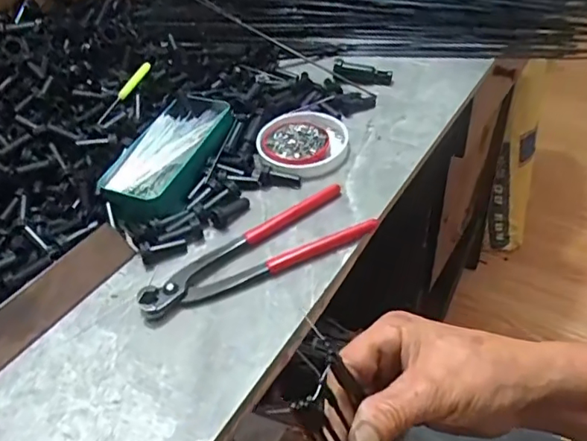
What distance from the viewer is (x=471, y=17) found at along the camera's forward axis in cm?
75.6

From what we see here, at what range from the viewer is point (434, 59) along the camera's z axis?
27.74 inches

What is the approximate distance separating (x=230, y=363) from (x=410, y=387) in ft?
0.491

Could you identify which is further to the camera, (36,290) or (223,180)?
(223,180)

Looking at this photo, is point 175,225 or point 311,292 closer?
point 311,292

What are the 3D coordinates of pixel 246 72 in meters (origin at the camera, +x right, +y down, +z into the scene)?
(-0.057, -0.180, 0.672)

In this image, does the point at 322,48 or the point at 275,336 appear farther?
the point at 322,48

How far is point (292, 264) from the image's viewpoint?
447 millimetres

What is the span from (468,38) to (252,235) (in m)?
0.456

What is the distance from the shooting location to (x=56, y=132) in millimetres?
544

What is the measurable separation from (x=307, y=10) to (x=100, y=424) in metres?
0.601

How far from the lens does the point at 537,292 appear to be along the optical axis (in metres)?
1.466

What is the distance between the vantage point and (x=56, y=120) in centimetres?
57.4

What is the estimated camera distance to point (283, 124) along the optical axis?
22.81 inches

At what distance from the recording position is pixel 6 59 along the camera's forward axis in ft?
2.097

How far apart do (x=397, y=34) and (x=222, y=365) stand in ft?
1.773

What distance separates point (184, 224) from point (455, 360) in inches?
10.62

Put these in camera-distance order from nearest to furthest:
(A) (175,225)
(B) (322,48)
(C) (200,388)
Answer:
(C) (200,388) → (A) (175,225) → (B) (322,48)

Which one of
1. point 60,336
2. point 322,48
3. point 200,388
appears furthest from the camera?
point 322,48

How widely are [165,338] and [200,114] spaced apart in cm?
26.9

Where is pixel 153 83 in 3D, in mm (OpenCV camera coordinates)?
(-164, -161, 648)

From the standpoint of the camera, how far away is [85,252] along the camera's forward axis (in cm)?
45.6

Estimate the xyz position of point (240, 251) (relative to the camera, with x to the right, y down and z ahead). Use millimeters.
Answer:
(-44, 26, 462)
